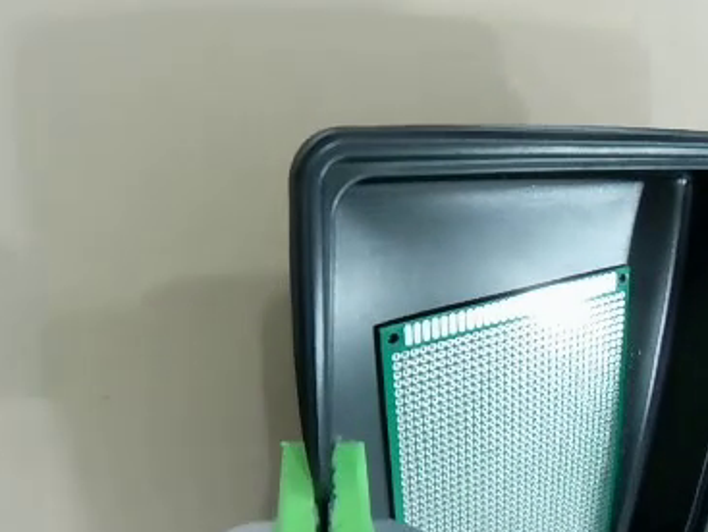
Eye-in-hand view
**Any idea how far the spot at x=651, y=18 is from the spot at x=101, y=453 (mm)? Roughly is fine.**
231 mm

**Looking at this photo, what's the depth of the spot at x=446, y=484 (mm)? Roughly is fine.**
169 mm

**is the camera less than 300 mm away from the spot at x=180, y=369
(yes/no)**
Yes

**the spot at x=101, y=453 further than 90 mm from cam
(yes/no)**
Yes

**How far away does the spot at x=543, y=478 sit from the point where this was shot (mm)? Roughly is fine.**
179 mm

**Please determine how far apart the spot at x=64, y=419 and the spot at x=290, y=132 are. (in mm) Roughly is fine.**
100 mm

